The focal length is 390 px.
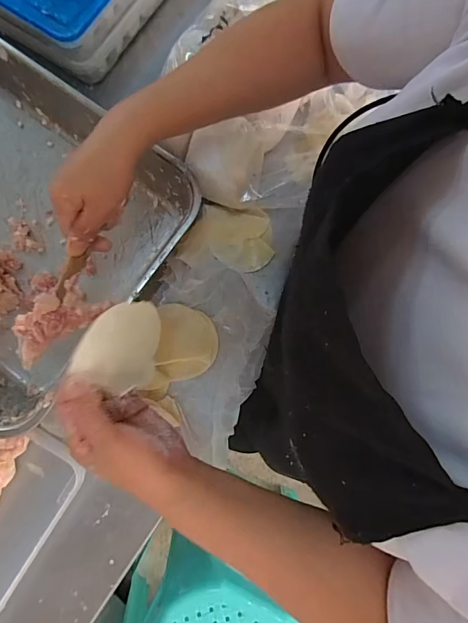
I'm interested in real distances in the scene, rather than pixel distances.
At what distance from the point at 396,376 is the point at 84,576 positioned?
433 millimetres

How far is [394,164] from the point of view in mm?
224

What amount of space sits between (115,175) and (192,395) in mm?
262

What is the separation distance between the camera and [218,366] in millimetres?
472

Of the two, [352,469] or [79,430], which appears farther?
[79,430]

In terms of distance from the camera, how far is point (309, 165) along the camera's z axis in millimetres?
516

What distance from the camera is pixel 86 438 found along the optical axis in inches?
12.13

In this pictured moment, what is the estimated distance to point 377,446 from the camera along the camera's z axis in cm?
19.5

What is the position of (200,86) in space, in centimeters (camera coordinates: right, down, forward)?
(-2.8, -18.9, 31.4)

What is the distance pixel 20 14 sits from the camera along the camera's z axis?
42.3 centimetres

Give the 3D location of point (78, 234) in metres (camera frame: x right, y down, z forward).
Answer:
(-0.144, -0.073, 0.360)

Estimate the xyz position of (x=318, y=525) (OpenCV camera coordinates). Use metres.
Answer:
(0.069, 0.172, 0.334)

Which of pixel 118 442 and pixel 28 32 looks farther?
pixel 28 32

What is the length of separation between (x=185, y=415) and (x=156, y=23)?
1.669 ft

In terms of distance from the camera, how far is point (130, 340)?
0.33 metres

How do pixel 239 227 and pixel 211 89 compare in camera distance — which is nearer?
pixel 211 89

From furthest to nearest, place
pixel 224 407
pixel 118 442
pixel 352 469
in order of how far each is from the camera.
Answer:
pixel 224 407
pixel 118 442
pixel 352 469

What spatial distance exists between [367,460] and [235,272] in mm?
313

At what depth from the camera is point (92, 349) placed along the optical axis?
301 millimetres

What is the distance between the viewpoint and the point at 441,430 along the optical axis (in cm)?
19.0

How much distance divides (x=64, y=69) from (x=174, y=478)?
0.51m

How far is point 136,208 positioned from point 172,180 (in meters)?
0.07

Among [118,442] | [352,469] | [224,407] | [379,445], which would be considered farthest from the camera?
[224,407]
